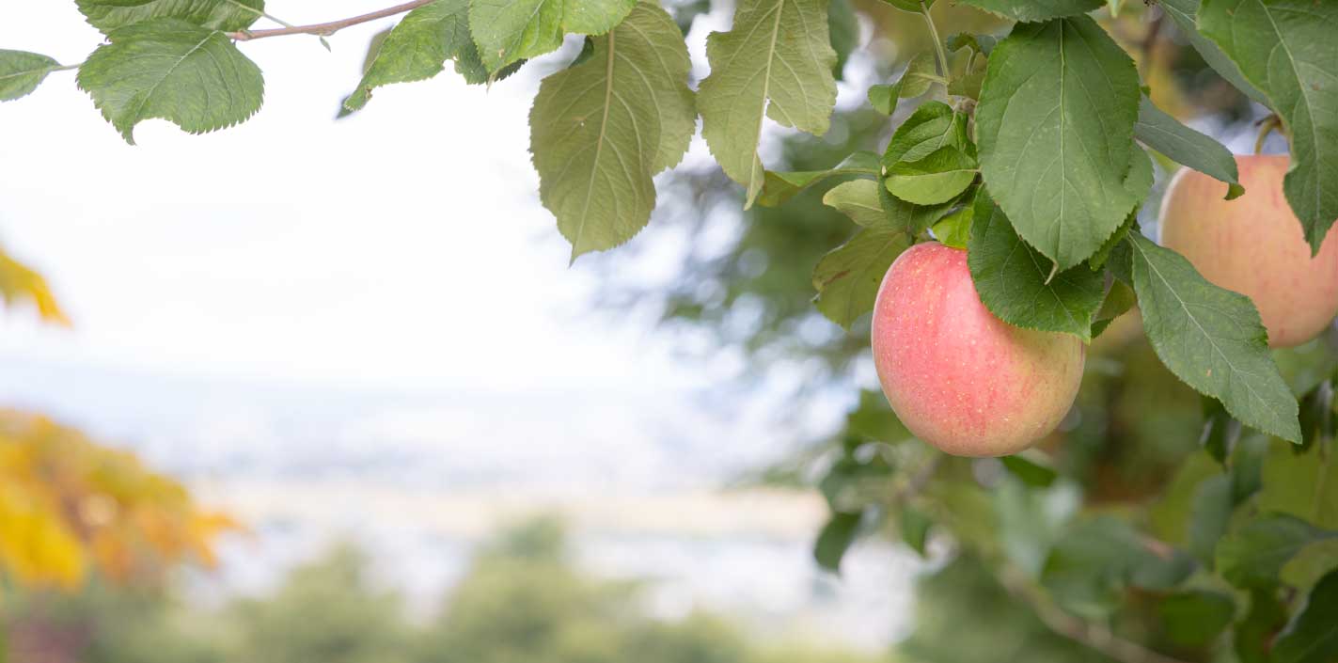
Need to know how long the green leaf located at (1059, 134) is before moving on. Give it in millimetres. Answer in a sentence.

The longest side of the green leaf located at (1059, 134) is approximately 84 mm.

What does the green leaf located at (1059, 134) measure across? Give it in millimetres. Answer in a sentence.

Width-wise, the green leaf located at (1059, 134) comes in at 52 mm.

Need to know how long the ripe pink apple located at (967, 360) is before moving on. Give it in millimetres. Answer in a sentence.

The maximum extent of the ripe pink apple located at (967, 360) is roughly 88 mm.

